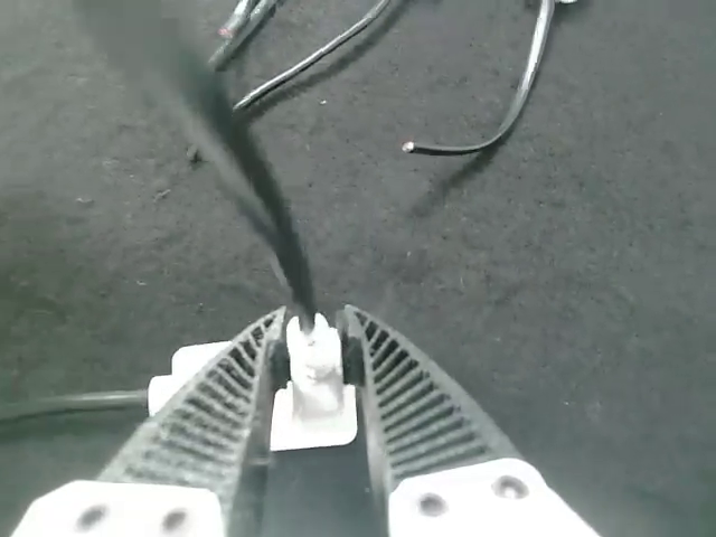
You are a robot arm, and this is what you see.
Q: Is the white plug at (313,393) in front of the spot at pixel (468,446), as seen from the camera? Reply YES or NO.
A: NO
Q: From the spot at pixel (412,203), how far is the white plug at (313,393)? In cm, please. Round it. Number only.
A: 9
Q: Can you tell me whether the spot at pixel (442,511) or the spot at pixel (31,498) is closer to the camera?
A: spot at pixel (442,511)
